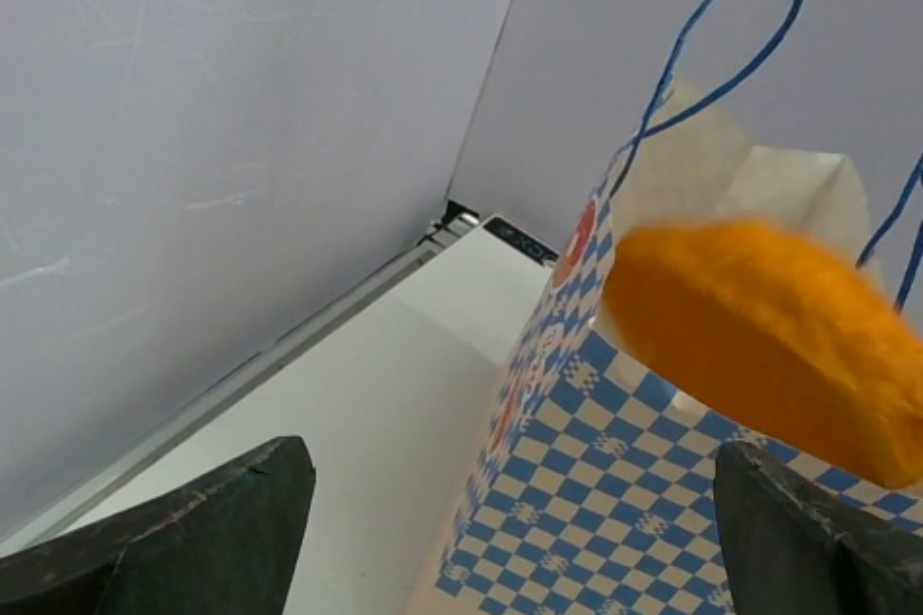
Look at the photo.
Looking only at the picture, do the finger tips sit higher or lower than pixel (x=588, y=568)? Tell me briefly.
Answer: In the picture, the finger tips appear higher than pixel (x=588, y=568).
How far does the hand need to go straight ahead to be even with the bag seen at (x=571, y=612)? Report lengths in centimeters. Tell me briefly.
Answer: Looks like 5.5 cm.
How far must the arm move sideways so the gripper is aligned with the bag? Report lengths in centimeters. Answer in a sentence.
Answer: It's 2.1 cm right.
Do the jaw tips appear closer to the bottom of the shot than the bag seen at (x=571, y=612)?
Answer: No.
